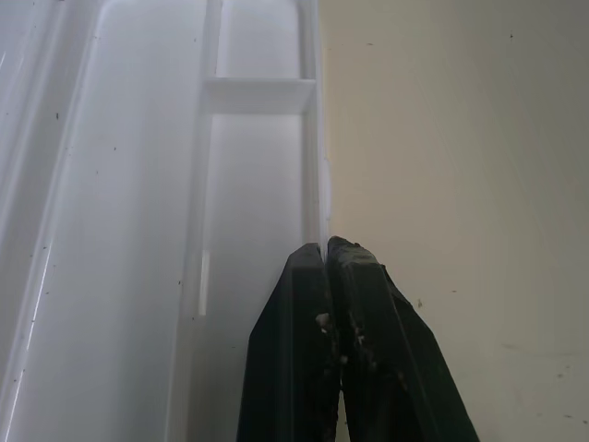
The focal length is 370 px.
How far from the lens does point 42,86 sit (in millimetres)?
124

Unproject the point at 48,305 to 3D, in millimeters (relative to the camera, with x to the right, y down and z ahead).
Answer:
(-69, 24, 102)

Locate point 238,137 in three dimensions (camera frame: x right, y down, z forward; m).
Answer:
(-0.019, -0.029, 0.126)

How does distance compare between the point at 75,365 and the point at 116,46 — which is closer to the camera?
the point at 75,365

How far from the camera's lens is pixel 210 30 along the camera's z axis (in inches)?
5.02

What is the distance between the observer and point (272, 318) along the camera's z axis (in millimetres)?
69

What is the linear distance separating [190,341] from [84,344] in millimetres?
29

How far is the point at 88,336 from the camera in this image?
0.325 feet

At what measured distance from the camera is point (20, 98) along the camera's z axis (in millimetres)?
119

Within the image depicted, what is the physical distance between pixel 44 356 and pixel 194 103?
90mm

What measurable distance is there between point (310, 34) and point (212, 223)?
3.01 inches

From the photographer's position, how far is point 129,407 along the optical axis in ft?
0.307

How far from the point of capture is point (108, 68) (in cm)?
13.3

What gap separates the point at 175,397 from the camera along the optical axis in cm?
9.4

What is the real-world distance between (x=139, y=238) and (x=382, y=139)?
0.082m

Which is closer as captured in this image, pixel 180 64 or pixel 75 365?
pixel 75 365

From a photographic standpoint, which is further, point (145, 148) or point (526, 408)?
point (145, 148)

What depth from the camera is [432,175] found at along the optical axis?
4.59 inches

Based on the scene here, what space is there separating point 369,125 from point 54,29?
119 mm

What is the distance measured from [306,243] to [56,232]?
0.076m

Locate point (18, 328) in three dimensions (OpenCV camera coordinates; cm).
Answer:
(-7.5, 3.0, 9.9)
